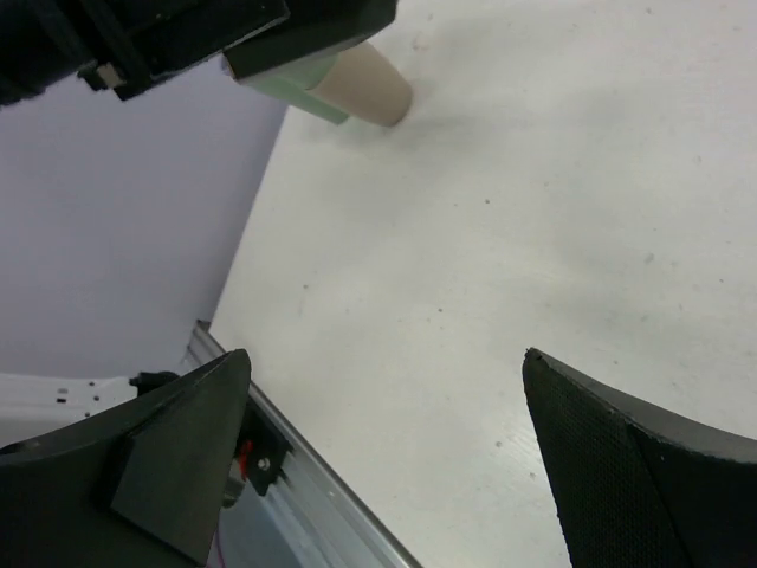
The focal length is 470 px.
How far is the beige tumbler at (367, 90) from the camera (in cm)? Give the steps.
Physical span ≈ 6.7 cm
Edge pixels: (348, 113), (390, 63)
Span in pixels = √((390 − 348)² + (113 − 63)²) = 65 px
Depth = focal length × physical span ÷ span in pixels = 470 × 6.7 ÷ 65 = 48.4 cm
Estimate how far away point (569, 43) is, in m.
0.372
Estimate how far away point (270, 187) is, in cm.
74.7
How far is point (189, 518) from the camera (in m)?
0.104
